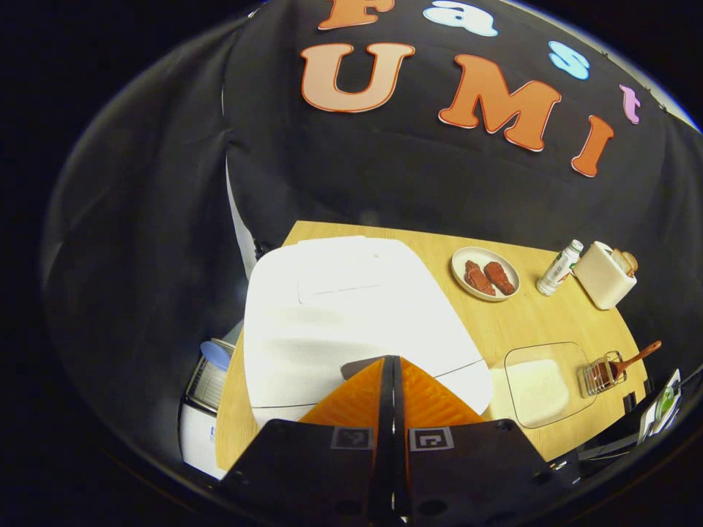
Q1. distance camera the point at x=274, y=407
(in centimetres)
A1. 14.4 cm

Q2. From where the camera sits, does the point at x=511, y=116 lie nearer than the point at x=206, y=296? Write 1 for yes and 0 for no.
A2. 1

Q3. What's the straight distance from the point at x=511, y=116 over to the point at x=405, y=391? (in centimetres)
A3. 77.6 cm

